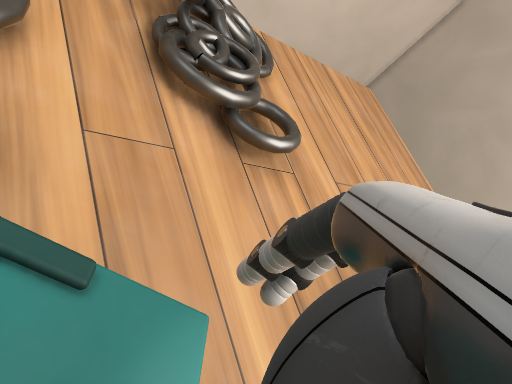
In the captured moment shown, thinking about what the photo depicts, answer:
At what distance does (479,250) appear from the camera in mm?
71

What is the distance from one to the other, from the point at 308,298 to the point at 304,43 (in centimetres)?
210.0

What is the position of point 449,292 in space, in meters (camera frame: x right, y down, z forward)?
(0.032, 0.017, 0.069)

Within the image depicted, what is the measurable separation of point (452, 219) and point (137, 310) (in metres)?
0.13

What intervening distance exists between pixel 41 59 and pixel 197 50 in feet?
0.57

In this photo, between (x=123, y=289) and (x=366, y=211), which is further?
(x=123, y=289)

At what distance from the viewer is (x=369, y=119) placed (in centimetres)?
86.6

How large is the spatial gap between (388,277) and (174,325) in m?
0.12

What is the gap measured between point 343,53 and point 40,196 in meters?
2.41

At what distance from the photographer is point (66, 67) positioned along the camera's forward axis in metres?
0.38

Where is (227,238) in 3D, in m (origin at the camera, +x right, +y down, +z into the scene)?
(-0.026, 0.043, 0.387)

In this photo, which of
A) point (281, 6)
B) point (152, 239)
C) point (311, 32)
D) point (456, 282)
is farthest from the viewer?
point (311, 32)

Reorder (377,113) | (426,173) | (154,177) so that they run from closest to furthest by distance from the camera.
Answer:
(154,177)
(377,113)
(426,173)

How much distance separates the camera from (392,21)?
2371 millimetres

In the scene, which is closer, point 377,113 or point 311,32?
point 377,113

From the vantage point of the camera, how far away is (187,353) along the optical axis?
0.574 feet

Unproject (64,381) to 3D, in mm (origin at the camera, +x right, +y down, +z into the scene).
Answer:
(-64, 63, 140)

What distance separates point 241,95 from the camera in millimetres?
476

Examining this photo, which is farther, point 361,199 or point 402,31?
point 402,31

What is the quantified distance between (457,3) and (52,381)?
9.298 ft

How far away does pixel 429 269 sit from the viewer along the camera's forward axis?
7.7cm

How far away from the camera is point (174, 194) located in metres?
0.38

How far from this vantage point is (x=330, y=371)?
0.08 m
